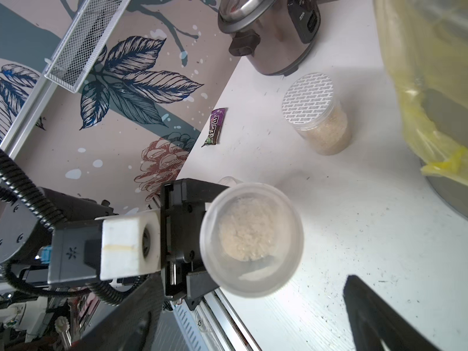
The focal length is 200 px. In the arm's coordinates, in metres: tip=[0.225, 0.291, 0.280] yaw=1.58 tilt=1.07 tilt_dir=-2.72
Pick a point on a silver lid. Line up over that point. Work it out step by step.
Silver lid: at (308, 97)
Going straight down, the gripper lands at: (257, 285)
Error right in the image ≈ 0.001 m
Error up in the image ≈ 0.234 m
Image right, in the arm's axes = (cos(yaw), sin(yaw)) = (cos(1.58), sin(1.58)) = (-0.009, 1.000)
Image up, in the arm's axes = (-sin(yaw), cos(yaw)) = (-1.000, -0.009)
Move = error right × image right + error up × image up = 0.001 × (-0.009, 1.000) + 0.234 × (-1.000, -0.009) = (-0.234, -0.001) m
Target = tip + move = (0.225, 0.291) + (-0.234, -0.001) = (-0.009, 0.290) m
Distance to move = √((-0.234)² + (-0.001)²) = 0.234 m
Lined up already (within 0.02 m)? 0.234 ≥ 0.02, so no
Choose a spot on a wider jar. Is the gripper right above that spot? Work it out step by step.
Wider jar: at (324, 134)
Going straight down, the gripper lands at: (257, 285)
Error right in the image ≈ 0.003 m
Error up in the image ≈ 0.201 m
Image right, in the arm's axes = (cos(yaw), sin(yaw)) = (cos(1.58), sin(1.58)) = (-0.009, 1.000)
Image up, in the arm's axes = (-sin(yaw), cos(yaw)) = (-1.000, -0.009)
Move = error right × image right + error up × image up = 0.003 × (-0.009, 1.000) + 0.201 × (-1.000, -0.009) = (-0.201, 0.001) m
Target = tip + move = (0.225, 0.291) + (-0.201, 0.001) = (0.024, 0.292) m
Distance to move = √((-0.201)² + 0.001²) = 0.201 m
Lined up (within 0.02 m)? 0.201 ≥ 0.02, so no
